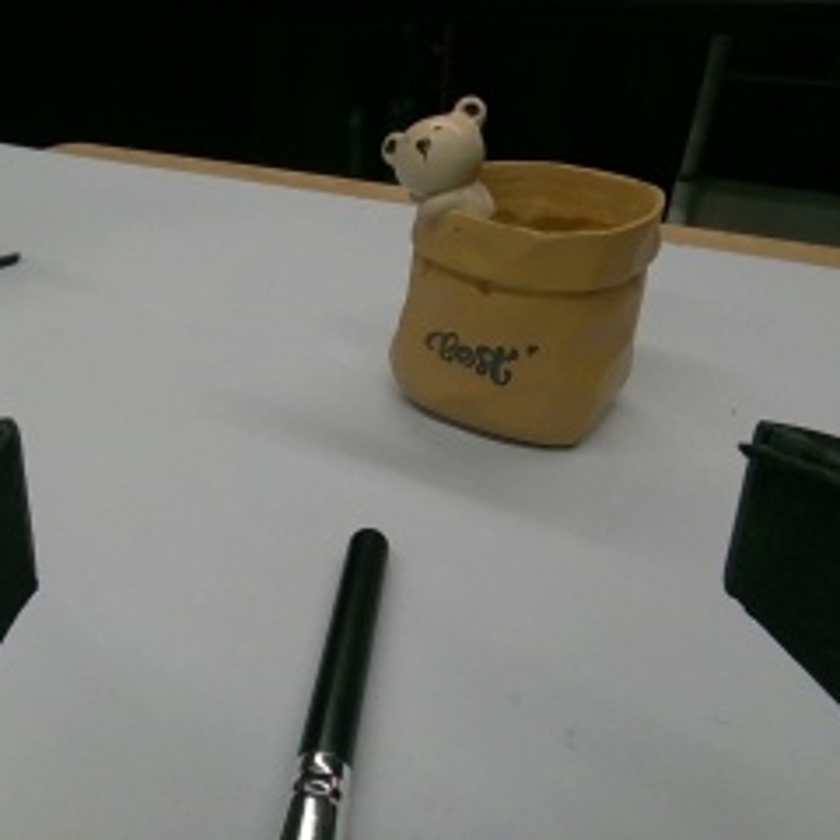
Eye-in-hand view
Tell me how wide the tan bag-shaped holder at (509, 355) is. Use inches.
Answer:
Close to 2.9 in.
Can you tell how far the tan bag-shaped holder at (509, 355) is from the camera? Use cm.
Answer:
Approximately 23.9 cm.
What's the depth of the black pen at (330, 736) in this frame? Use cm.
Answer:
Close to 15.8 cm.
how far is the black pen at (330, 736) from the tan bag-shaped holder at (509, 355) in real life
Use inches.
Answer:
I get 5.2 in.
